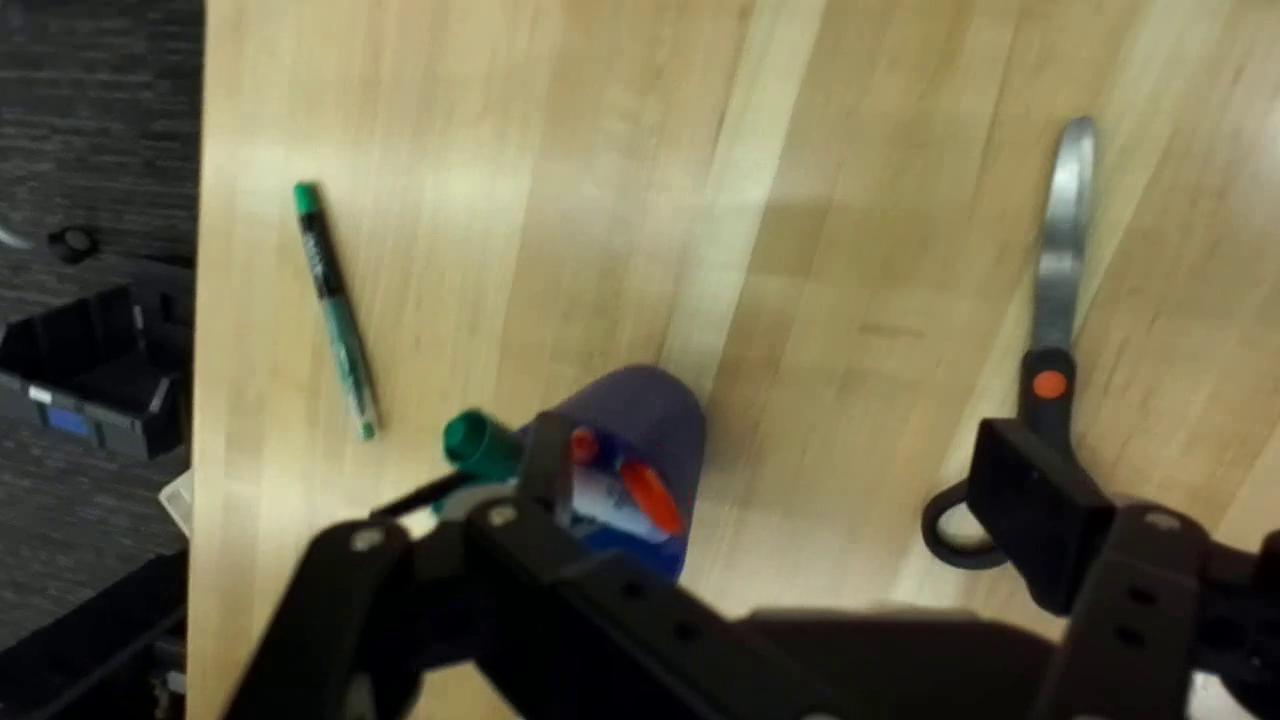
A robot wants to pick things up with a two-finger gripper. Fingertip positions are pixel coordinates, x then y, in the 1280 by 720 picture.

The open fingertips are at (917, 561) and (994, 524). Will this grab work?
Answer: Yes

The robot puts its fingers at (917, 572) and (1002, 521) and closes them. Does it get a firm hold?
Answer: Yes

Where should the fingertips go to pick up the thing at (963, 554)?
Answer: [[896, 491], [1009, 573]]

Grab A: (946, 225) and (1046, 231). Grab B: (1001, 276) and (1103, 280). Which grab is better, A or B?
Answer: B

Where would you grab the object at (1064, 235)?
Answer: [[1002, 276], [1104, 278]]

